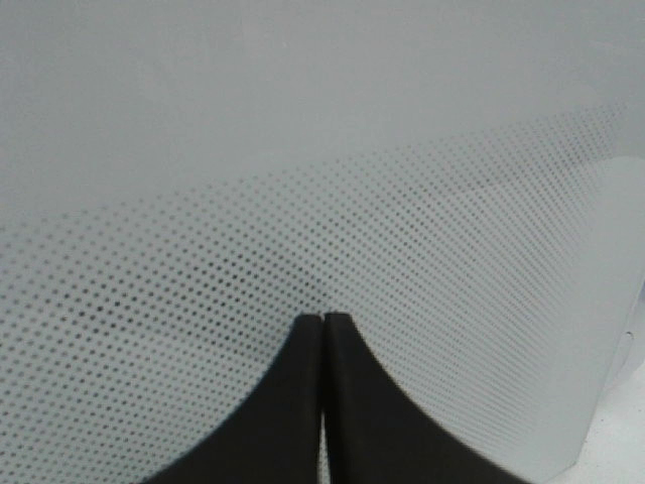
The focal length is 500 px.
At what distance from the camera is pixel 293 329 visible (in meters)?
0.107

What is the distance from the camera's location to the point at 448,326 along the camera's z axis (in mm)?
173

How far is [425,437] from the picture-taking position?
69 mm

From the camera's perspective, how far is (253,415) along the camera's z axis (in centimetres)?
7.5

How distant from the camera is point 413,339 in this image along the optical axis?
16.6 centimetres

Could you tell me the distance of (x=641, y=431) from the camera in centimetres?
31.0

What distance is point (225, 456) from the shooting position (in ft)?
0.211

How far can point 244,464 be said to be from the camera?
6.2cm

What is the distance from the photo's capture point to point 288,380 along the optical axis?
0.086m
